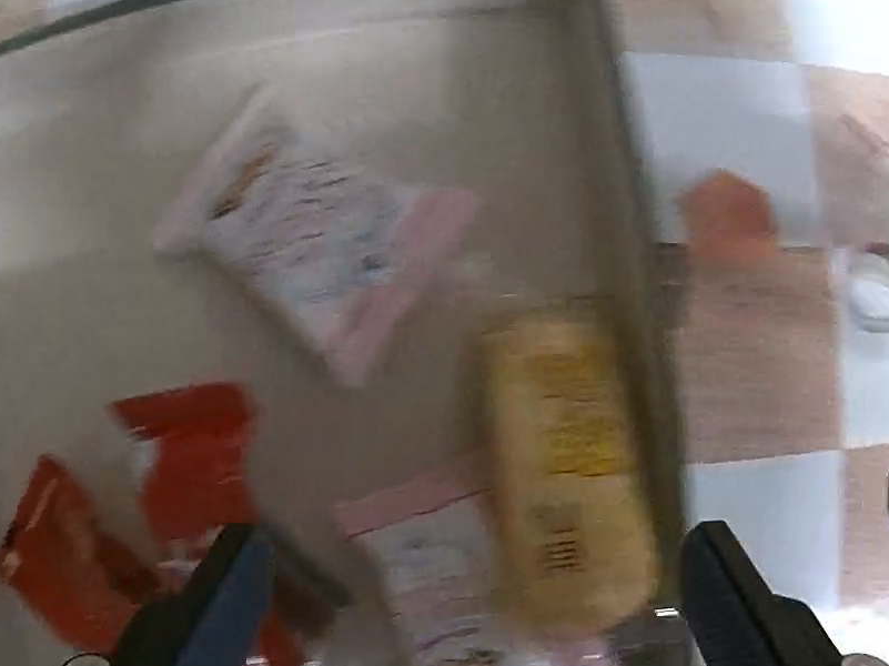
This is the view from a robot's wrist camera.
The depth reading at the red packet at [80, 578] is 15.6 centimeters.
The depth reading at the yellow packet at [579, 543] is 15.4 centimeters.
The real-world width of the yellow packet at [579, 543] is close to 3.5 centimeters.
